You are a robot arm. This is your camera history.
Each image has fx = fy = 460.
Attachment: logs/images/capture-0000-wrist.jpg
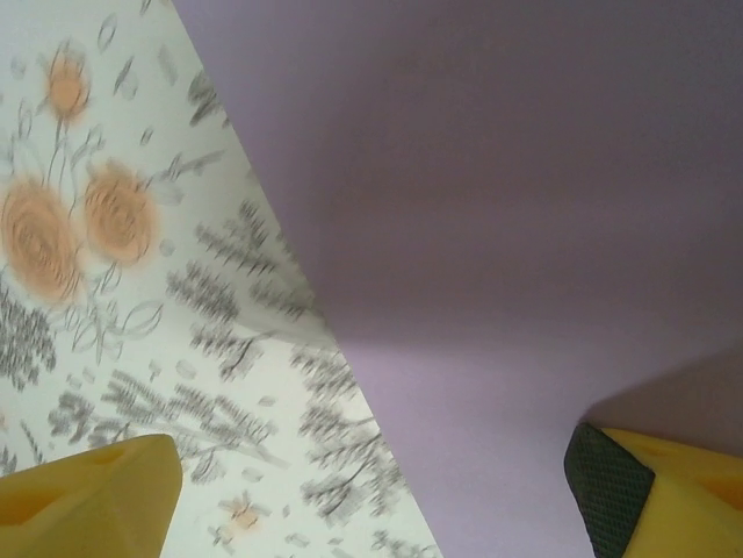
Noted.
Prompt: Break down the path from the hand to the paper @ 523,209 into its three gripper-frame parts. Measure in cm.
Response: right: 2.7 cm, up: 4.7 cm and forward: 1.4 cm

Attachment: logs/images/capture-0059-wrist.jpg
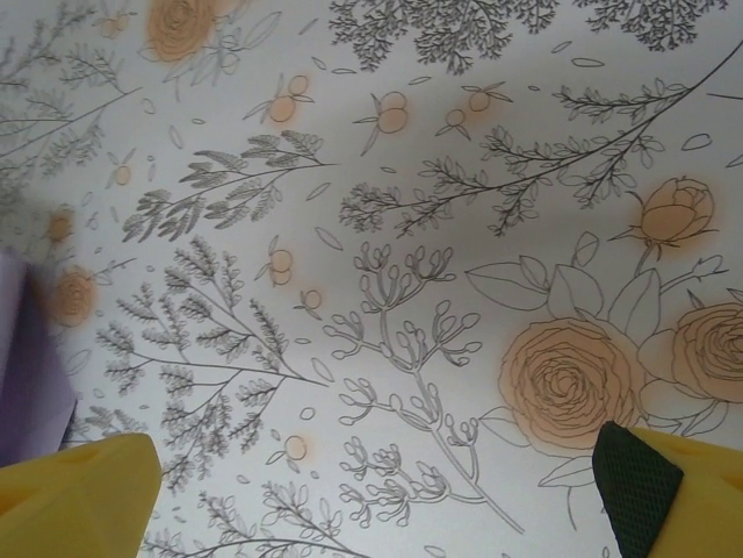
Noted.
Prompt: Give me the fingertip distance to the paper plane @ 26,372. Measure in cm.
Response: 22.5 cm

